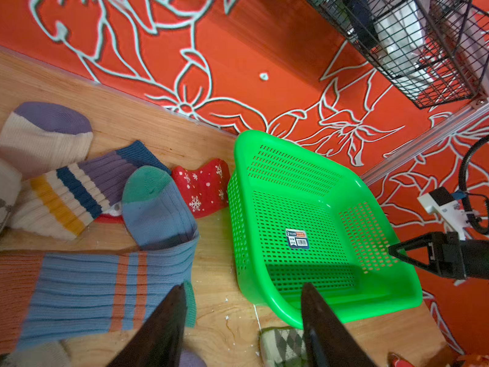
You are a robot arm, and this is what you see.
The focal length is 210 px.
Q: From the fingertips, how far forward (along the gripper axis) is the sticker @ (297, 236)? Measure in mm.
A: Approx. 246 mm.
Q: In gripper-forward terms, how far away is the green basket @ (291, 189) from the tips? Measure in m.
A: Approx. 0.337 m.
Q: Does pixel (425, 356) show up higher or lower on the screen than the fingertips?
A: Lower.
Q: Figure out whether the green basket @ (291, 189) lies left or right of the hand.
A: Right.
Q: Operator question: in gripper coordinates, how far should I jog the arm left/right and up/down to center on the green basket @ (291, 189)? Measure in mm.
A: 114 mm to the right, 141 mm down.
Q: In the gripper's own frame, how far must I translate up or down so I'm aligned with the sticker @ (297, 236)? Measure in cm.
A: 18.7 cm down.
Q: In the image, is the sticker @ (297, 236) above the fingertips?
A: Yes.
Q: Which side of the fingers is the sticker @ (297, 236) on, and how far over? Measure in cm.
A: 11.0 cm to the right.
